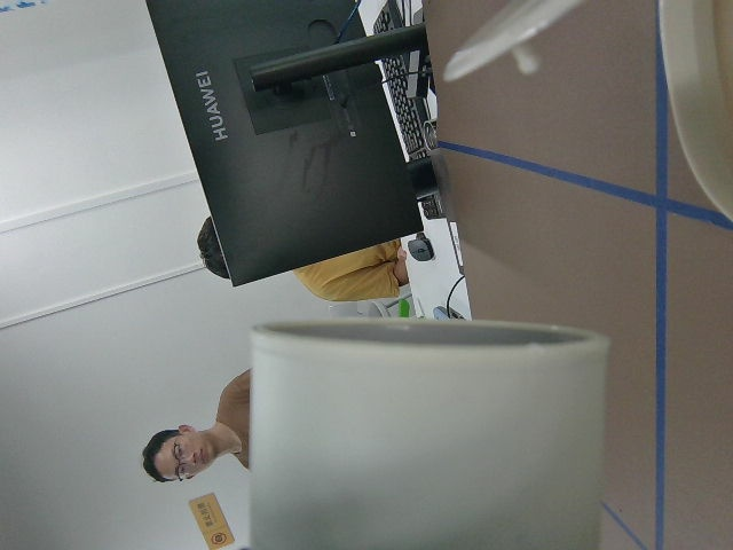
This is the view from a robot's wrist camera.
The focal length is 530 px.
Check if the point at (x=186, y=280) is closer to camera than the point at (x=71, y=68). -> no
